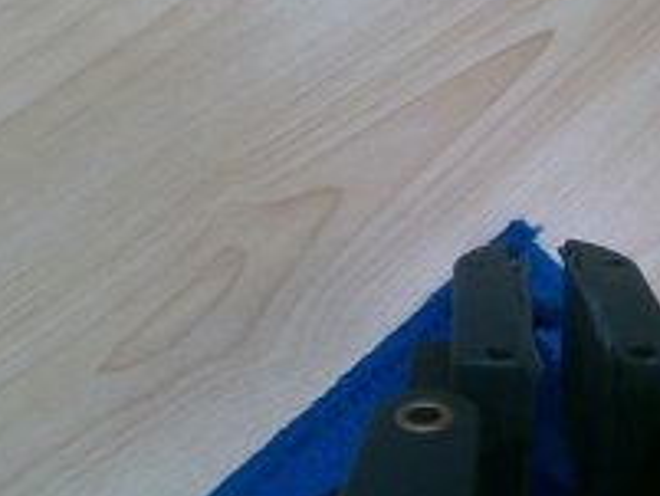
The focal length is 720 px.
**Question:** Tell me by how much the spot at pixel (343, 126) is farther from the camera than the spot at pixel (622, 402). Report lengths in inches. Answer in JSON.
**Answer:** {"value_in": 4.0}

**Question:** At what distance from the camera does the spot at pixel (155, 264) appear? Report lengths in inches. Answer in JSON.
**Answer:** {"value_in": 6.3}

**Question:** how far is the spot at pixel (510, 129) from the spot at pixel (155, 264) in real life
Report lengths in inches. Answer in JSON.
**Answer:** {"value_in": 3.4}

**Question:** From the camera's point of view, which is nearer: the spot at pixel (303, 96) or the spot at pixel (238, 366)? Answer in JSON.
**Answer:** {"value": "spot at pixel (238, 366)"}

**Question:** In this image, is the spot at pixel (1, 313) over 3 in away from the camera? Answer in JSON.
**Answer:** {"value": true}

**Question:** From the camera, how far is the spot at pixel (510, 129)? Report lengths in inches. Answer in JSON.
**Answer:** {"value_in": 6.7}

**Question:** Judging from the image, how far is the spot at pixel (622, 402) from the spot at pixel (303, 96)? Report lengths in inches. Answer in JSON.
**Answer:** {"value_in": 4.9}

**Question:** how far is the spot at pixel (343, 126) from the spot at pixel (1, 313) in real life
Report lengths in inches. Answer in JSON.
**Answer:** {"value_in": 3.2}

